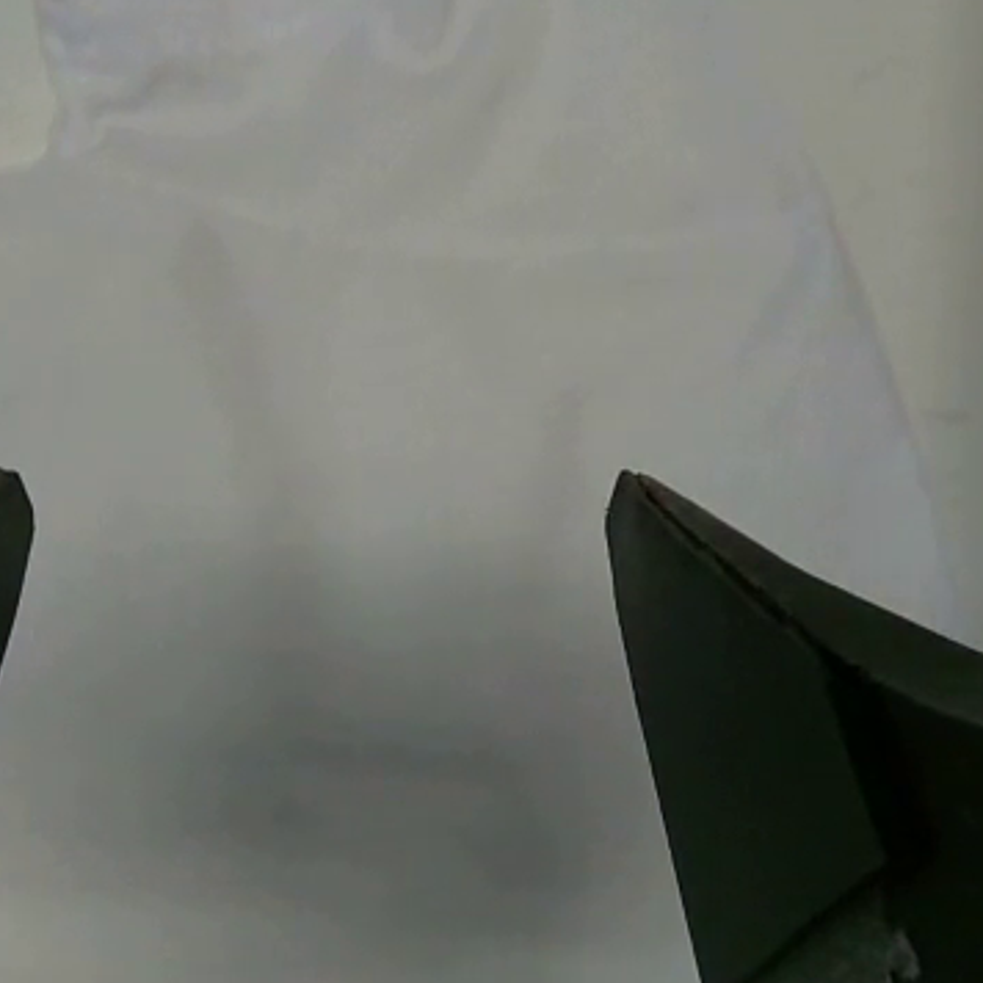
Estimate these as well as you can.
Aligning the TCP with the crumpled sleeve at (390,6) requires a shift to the right.
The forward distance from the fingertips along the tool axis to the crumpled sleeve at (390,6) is 16.3 cm.
